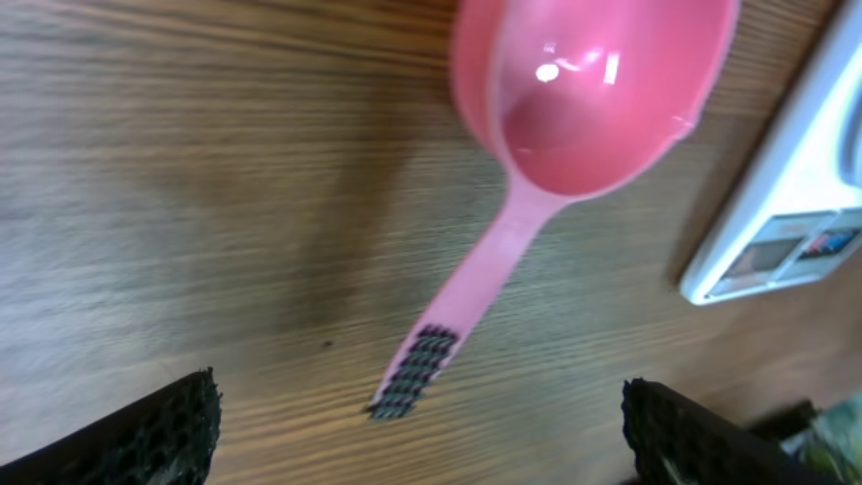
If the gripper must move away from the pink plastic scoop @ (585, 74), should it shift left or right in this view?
left
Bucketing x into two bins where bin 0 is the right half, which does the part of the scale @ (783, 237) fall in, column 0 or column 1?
column 0
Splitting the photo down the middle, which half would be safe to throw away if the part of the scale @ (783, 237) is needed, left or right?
left
